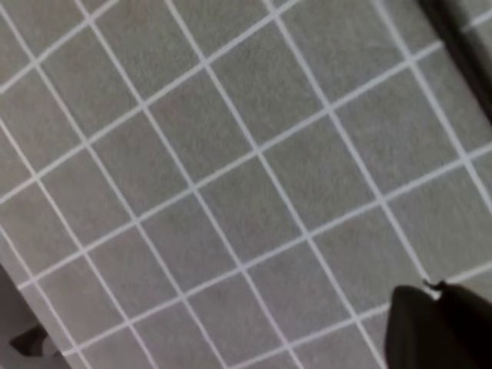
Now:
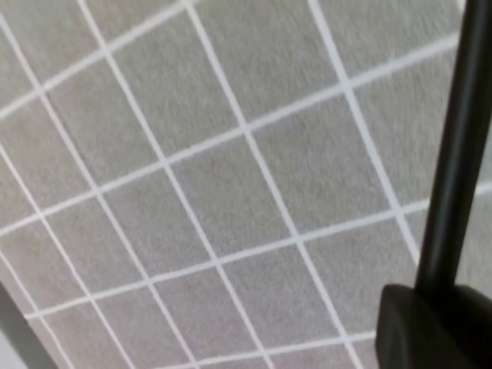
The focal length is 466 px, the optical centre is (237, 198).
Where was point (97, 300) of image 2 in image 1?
[89, 252]
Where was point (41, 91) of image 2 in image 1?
[36, 62]
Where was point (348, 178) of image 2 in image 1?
[289, 89]
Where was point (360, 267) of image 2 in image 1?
[309, 164]
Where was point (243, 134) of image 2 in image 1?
[204, 68]
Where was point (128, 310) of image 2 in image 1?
[119, 255]
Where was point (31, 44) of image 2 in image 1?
[28, 24]
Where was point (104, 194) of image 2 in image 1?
[92, 144]
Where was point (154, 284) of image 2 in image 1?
[141, 223]
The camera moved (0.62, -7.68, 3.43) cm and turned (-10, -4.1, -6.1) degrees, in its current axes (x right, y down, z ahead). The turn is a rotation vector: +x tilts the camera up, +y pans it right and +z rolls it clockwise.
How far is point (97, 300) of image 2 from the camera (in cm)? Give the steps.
Match in image 1: (89, 252)
Lens distortion: small
With the camera's turn undone = (89, 252) rotated by (10, 4.1, 6.1) degrees = (125, 156)
Disparity in y = 156 − 300 = -144 px
Pixels from centre = 156 − 198 = -42 px
Depth = (focal length × move down − pixels from centre × move ahead) ÷ disparity = (466 × (-7.68) − (-42) × 3.43) ÷ (-144) = (-3578.88 − (-144.06)) ÷ (-144) = -3434.82 ÷ (-144) = 23.9 cm
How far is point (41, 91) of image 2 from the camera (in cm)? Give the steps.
Match in image 1: (36, 62)
Lens distortion: small
With the camera's turn undone = (36, 62) rotated by (10, 4.1, 6.1) degrees = (82, -47)
Disparity in y = -47 − 91 = -138 px
Pixels from centre = -47 − 198 = -245 px
Depth = (focal length × move down − pixels from centre × move ahead) ÷ disparity = (466 × (-7.68) − (-245) × 3.43) ÷ (-138) = (-3578.88 − (-840.35)) ÷ (-138) = -2738.53 ÷ (-138) = 19.8 cm
